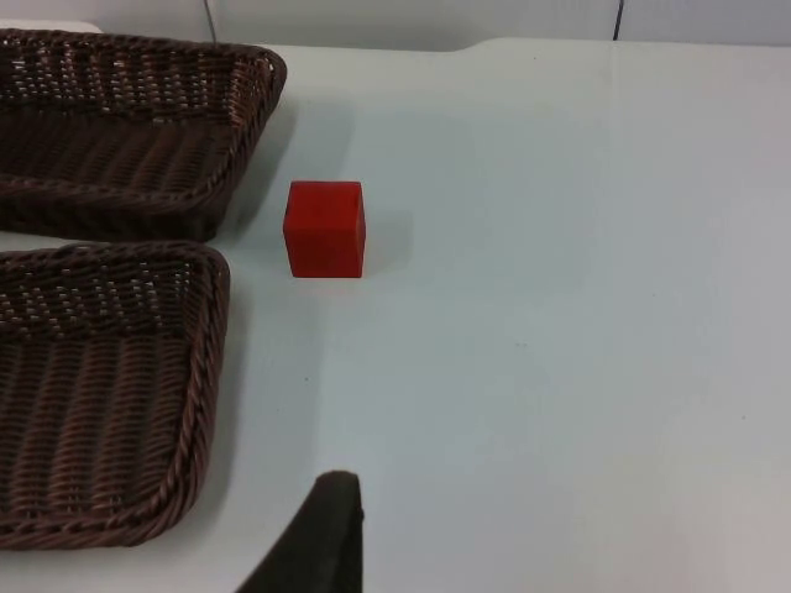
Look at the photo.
**Question:** To grasp the red cube near (324,227), what opening width is needed?
**Answer:** about 5.6cm

**Question:** How far is the red cube near (324,227) from where the picture was taken?
**Answer:** about 49.6cm

